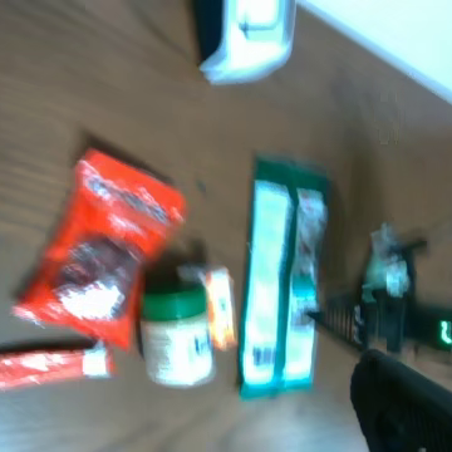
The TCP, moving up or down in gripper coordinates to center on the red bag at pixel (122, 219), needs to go 8.4cm down.
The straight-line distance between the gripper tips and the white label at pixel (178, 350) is 28.7cm.
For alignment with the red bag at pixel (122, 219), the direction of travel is left.
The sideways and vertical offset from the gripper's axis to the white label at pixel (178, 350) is 0.9cm right and 19.3cm down.
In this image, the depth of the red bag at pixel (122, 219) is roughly 36.9cm.
